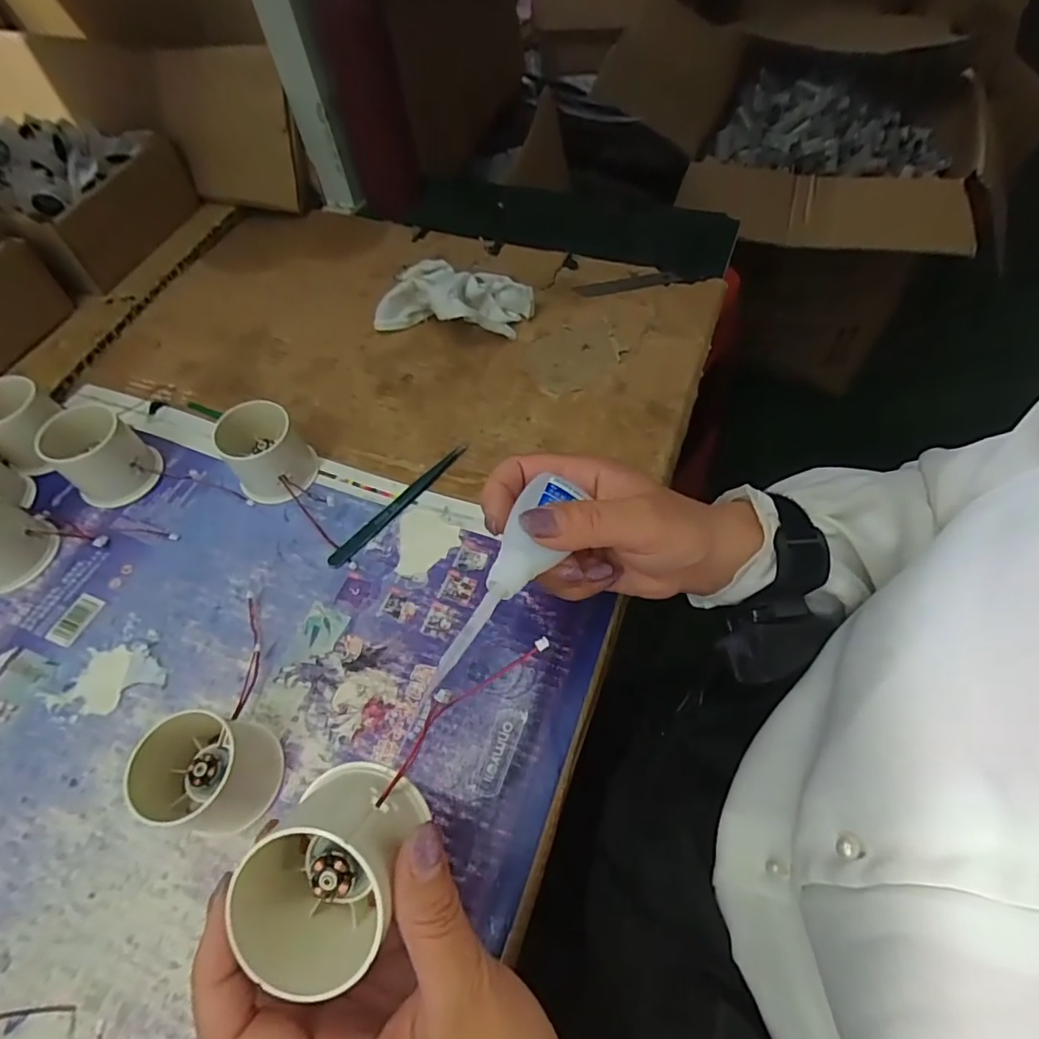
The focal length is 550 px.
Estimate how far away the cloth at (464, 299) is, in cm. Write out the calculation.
Edges: (379, 302), (534, 311)
True size parallel to the image plane ≈ 13.4 cm
Size in pixels = √((534 − 379)² + (311 − 302)²) = 155 px
Depth = focal length × true size / size in pixels = 550 × 13.4 / 155 = 47.5 cm
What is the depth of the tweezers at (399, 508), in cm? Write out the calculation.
Edges: (330, 566), (466, 447)
True size parallel to the image plane ≈ 12.8 cm
Size in pixels = √((466 − 330)² + (566 − 447)²) = 181 px
Depth = focal length × true size / size in pixels = 550 × 12.8 / 181 = 38.9 cm
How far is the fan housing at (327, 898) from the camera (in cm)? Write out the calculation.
Edges: (381, 765), (266, 993)
True size parallel to the image plane ≈ 9.0 cm
Size in pixels = √((381 − 266)² + (993 − 765)²) = 255 px
Depth = focal length × true size / size in pixels = 550 × 9.0 / 255 = 19.4 cm
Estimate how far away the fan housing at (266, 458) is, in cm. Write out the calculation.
Edges: (231, 407), (289, 499)
True size parallel to the image plane ≈ 7.6 cm
Size in pixels = √((289 − 231)² + (499 − 407)²) = 109 px
Depth = focal length × true size / size in pixels = 550 × 7.6 / 109 = 38.3 cm
